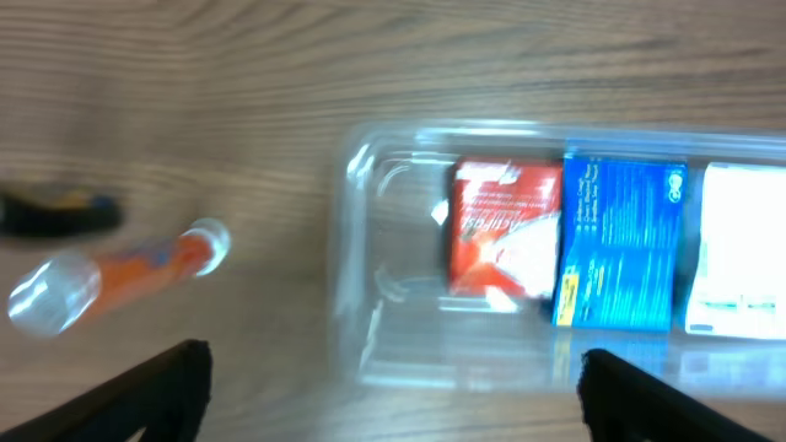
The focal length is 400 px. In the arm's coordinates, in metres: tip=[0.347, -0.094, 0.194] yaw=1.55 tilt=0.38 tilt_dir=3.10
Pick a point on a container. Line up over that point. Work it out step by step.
Container: pixel (357, 265)
Spot straight below the gripper: (390, 248)
Error right in the picture ≈ -0.024 m
Error up in the picture ≈ -0.013 m
Picture right, in the arm's axes = (cos(yaw), sin(yaw)) = (cos(1.55), sin(1.55)) = (0.021, 1.000)
Picture up, in the arm's axes = (-sin(yaw), cos(yaw)) = (-1.000, 0.021)
Move = error right × picture right + error up × picture up = -0.024 × (0.021, 1.000) + (-0.013) × (-1.000, 0.021) = (0.012, -0.024) m
Goal = tip + move = (0.347, -0.094) + (0.012, -0.024) = (0.359, -0.118) m
Distance to move = √(0.012² + (-0.024)²) = 0.027 m
Already lined up (within 0.02 m)? 0.027 ≥ 0.02, so no
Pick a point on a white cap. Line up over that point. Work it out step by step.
White cap: pixel (55, 295)
Spot straight below the gripper: (390, 248)
Error right in the picture ≈ -0.137 m
Error up in the picture ≈ -0.004 m
Picture right, in the arm's axes = (cos(yaw), sin(yaw)) = (cos(1.55), sin(1.55)) = (0.021, 1.000)
Picture up, in the arm's axes = (-sin(yaw), cos(yaw)) = (-1.000, 0.021)
Move = error right × picture right + error up × picture up = -0.137 × (0.021, 1.000) + (-0.004) × (-1.000, 0.021) = (0.001, -0.137) m
Goal = tip + move = (0.347, -0.094) + (0.001, -0.137) = (0.348, -0.231) m
Distance to move = √(0.001² + (-0.137)²) = 0.137 m
Already lined up (within 0.02 m)? 0.137 ≥ 0.02, so no
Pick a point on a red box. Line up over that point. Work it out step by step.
Red box: pixel (502, 233)
Spot straight below the gripper: (390, 248)
Error right in the picture ≈ 0.073 m
Error up in the picture ≈ 0.015 m
Picture right, in the arm's axes = (cos(yaw), sin(yaw)) = (cos(1.55), sin(1.55)) = (0.021, 1.000)
Picture up, in the arm's axes = (-sin(yaw), cos(yaw)) = (-1.000, 0.021)
Move = error right × picture right + error up × picture up = 0.073 × (0.021, 1.000) + 0.015 × (-1.000, 0.021) = (-0.013, 0.073) m
Goal = tip + move = (0.347, -0.094) + (-0.013, 0.073) = (0.334, -0.021) m
Distance to move = √((-0.013)² + 0.073²) = 0.074 m
Already lined up (within 0.02 m)? 0.074 ≥ 0.02, so no
